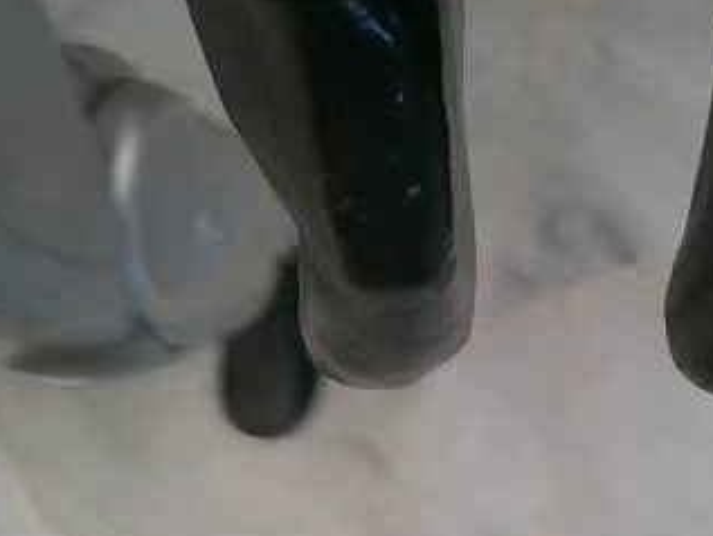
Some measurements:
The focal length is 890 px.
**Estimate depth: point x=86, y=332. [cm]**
25 centimetres

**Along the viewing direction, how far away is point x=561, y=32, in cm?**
62 centimetres

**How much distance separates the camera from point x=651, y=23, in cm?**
62 centimetres

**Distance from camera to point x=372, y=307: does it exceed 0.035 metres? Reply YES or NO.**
YES

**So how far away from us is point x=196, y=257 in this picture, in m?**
0.28 metres

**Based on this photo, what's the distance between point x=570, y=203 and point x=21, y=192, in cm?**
46 centimetres

